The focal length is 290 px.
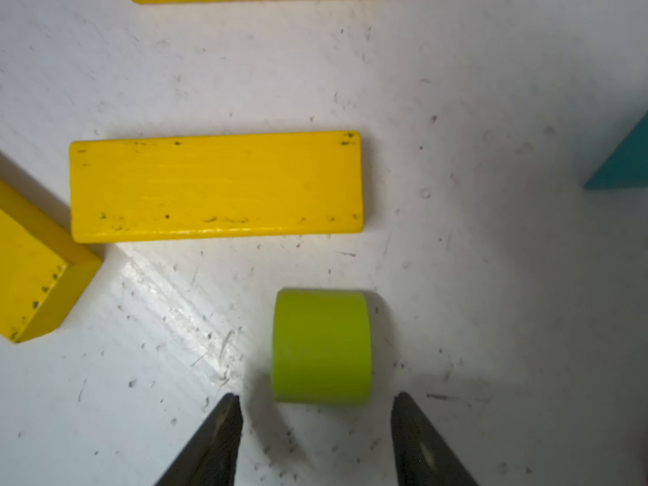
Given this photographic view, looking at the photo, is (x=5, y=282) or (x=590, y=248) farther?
(x=590, y=248)

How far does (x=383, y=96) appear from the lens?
103 mm

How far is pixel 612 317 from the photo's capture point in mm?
107

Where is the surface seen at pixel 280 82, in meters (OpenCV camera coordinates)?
(-0.015, -0.052, 0.101)

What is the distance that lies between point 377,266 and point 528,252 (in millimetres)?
53

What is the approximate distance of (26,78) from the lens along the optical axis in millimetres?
98

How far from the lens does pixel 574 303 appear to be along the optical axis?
10.6cm

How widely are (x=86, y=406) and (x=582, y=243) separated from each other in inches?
7.16

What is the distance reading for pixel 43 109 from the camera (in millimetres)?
98

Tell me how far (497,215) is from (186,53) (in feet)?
0.395

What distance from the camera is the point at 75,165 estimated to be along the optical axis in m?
0.085

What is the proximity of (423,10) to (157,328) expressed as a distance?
0.139 meters

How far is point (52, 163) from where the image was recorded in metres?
0.099

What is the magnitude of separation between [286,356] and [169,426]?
0.055m

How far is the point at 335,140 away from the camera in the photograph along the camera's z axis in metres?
0.089

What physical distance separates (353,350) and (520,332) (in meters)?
0.063

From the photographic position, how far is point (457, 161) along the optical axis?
0.342 ft

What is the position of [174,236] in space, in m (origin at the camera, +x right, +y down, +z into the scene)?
(-0.046, -0.002, 0.088)

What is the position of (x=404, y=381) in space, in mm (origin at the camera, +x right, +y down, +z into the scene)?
(28, 46, 105)
